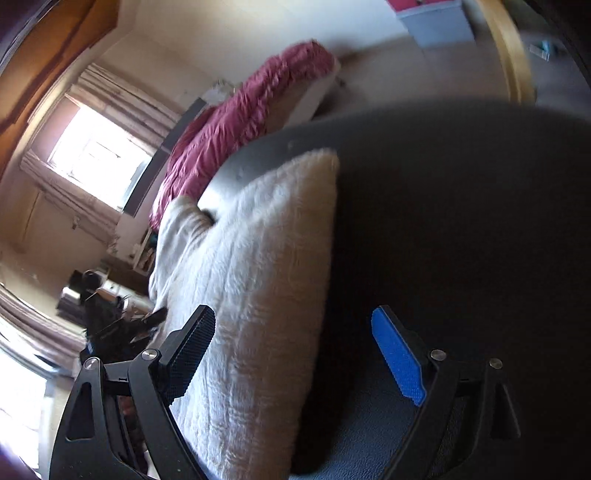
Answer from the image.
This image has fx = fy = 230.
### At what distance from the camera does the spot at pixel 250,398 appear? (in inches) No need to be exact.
5

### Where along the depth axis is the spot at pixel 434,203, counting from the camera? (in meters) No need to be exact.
0.14

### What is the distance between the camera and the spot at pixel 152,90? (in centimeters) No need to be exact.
207

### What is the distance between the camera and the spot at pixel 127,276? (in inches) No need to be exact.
83

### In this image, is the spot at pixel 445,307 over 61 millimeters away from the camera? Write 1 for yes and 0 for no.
1

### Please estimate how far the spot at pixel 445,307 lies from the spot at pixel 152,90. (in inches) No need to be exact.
137

